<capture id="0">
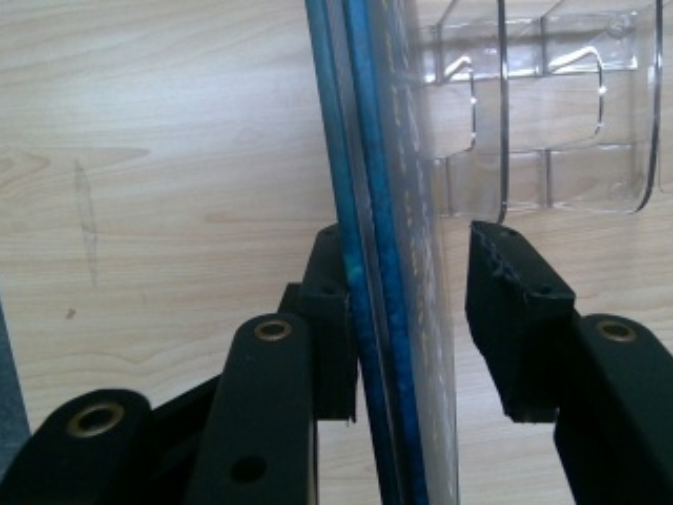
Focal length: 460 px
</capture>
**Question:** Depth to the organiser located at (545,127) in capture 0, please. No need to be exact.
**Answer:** Looks like 34 cm.

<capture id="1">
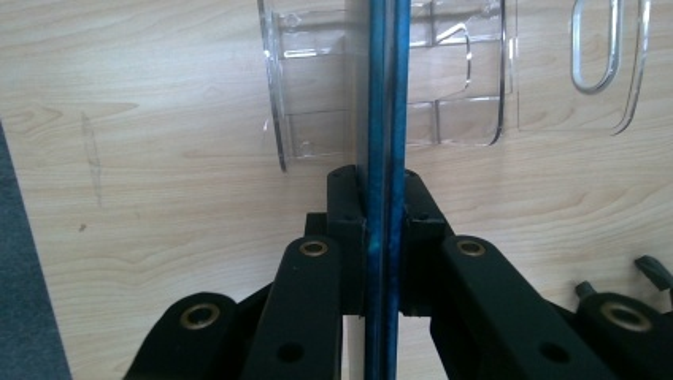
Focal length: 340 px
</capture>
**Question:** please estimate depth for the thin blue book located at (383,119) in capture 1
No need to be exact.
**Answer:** Its depth is about 8 cm.

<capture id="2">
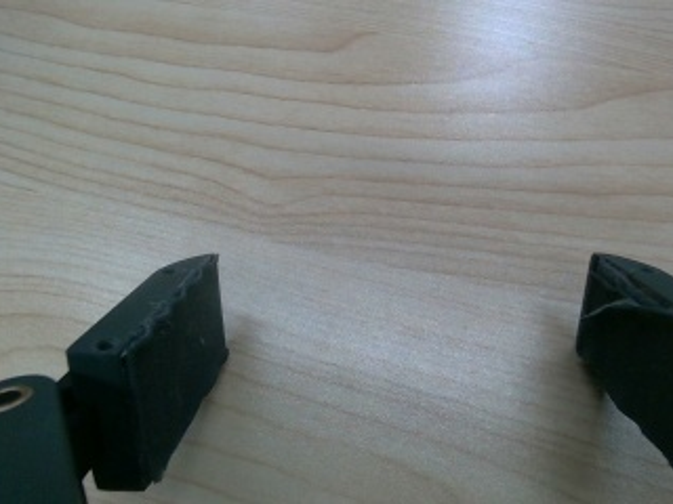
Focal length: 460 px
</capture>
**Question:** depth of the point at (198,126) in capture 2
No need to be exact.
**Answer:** Approximately 14 cm.

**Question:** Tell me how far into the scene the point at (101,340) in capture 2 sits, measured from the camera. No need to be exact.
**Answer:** It's 6 cm away.

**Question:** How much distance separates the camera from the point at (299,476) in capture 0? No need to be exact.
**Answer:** The point at (299,476) in capture 0 sits about 5 cm away.

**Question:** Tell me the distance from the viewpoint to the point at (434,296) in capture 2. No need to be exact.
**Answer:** That's 11 cm.

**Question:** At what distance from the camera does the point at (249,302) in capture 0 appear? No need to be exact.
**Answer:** Depth: 36 cm.

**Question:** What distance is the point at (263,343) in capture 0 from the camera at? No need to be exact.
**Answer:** It's roughly 7 cm from the lens.

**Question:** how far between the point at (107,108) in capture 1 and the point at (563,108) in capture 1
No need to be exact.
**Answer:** I get 48 cm.

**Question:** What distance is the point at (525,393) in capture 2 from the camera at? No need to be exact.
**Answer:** That's 10 cm.

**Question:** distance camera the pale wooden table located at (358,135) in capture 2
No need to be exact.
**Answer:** I'd estimate 14 cm.

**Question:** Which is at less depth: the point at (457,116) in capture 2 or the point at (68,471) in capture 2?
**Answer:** I'd say the point at (68,471) in capture 2.

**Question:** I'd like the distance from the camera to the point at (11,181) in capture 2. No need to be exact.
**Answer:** It's roughly 14 cm from the lens.

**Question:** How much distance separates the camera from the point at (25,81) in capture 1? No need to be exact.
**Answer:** About 32 cm from the camera.

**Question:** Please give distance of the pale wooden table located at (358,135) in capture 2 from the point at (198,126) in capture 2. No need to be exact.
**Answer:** About 5 cm.

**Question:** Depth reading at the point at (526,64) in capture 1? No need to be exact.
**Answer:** Close to 37 cm.

